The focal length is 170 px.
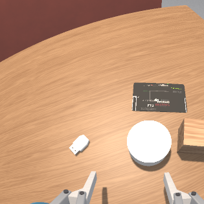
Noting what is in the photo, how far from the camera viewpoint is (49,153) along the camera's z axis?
0.25 m

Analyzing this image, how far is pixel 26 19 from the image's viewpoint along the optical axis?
499 mm

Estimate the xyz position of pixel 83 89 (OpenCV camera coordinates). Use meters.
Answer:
(-0.032, -0.021, 0.293)

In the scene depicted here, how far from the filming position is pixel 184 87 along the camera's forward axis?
25.4 centimetres

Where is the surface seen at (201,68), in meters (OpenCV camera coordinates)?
(0.180, -0.065, 0.268)

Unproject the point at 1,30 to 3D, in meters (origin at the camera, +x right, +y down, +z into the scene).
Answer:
(-0.364, -0.254, 0.494)

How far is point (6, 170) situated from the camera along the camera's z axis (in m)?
0.24

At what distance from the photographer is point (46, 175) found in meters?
0.23

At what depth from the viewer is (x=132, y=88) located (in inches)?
10.79

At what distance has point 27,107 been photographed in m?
0.30

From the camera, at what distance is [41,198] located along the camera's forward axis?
0.21m

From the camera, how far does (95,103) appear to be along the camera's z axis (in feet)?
0.90
